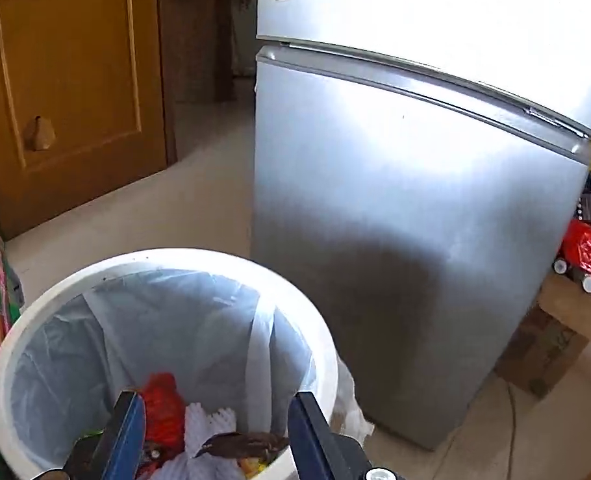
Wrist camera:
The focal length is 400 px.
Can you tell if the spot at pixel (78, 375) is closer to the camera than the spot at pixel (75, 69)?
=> Yes.
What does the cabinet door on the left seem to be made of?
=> It seems to be made of wood.
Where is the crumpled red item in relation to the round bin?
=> The crumpled red item is inside the round bin.
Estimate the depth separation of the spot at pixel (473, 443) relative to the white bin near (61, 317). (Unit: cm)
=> 41.4 cm, approximately.
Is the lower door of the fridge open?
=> No, the lower door of the fridge is closed.
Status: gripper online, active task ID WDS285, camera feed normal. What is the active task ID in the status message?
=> The active task ID is WDS285.
